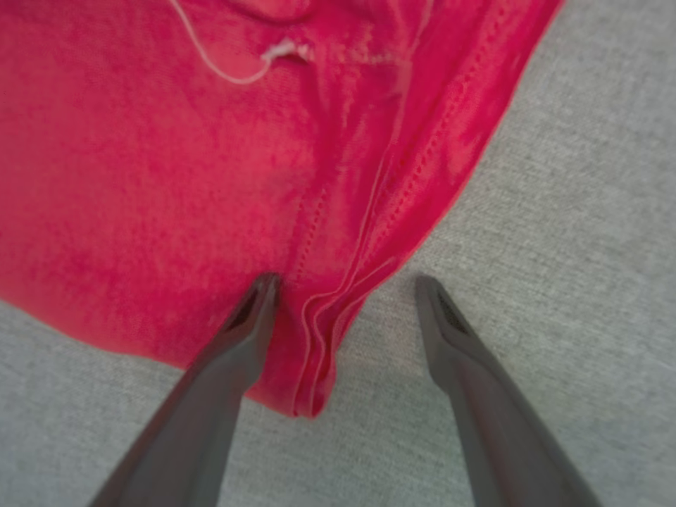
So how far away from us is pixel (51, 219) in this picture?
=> Around 9.5 cm.
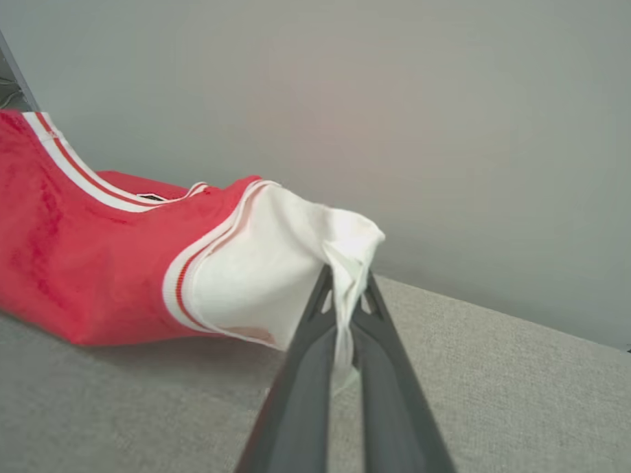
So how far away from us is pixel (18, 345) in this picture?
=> Around 21.8 cm.
